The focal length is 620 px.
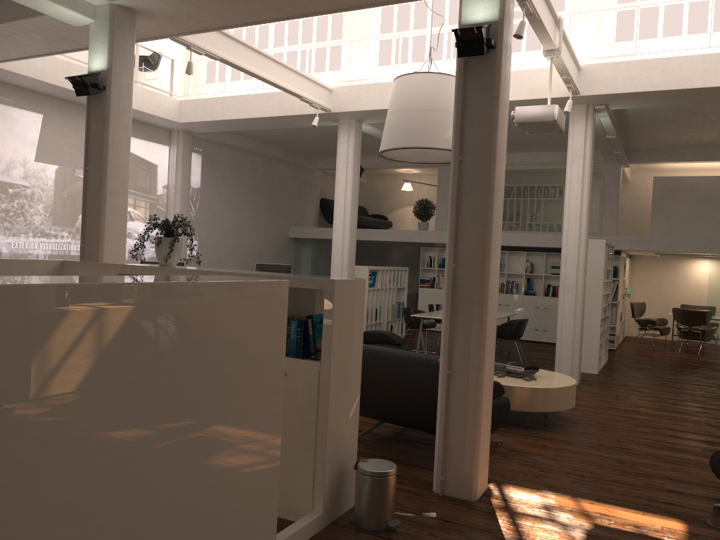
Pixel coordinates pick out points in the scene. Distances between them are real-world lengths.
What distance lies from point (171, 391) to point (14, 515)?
3.02 feet

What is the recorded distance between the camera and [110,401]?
2887 millimetres

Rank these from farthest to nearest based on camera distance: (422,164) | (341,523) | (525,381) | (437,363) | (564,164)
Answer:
(422,164) → (564,164) → (525,381) → (437,363) → (341,523)

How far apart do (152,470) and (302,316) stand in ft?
6.94

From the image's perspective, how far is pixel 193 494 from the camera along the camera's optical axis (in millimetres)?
3432

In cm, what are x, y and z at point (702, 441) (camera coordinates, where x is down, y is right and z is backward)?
(216, 431, -786)

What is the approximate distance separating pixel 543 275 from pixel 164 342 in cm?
1520

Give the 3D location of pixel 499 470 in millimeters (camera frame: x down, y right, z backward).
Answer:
(2039, 1422, -6355)

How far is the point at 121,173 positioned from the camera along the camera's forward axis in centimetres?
776

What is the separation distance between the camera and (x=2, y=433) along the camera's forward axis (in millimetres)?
2425

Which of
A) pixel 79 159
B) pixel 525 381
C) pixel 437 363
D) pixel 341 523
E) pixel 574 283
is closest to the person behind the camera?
pixel 341 523

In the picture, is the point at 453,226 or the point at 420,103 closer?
the point at 453,226

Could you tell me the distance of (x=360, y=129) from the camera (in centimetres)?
1343

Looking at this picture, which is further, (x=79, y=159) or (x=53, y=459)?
(x=79, y=159)

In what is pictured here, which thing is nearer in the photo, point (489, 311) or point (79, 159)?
point (489, 311)

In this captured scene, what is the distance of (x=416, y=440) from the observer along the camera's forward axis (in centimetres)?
725

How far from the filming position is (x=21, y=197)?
474 inches

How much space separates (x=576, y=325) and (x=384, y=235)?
28.2ft

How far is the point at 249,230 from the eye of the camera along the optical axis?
1852 centimetres

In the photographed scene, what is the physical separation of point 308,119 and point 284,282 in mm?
9841

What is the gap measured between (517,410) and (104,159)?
597 cm

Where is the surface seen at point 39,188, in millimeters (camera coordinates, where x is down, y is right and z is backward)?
(-1611, -6354, -12371)

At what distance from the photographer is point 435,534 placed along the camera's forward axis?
4.77 meters
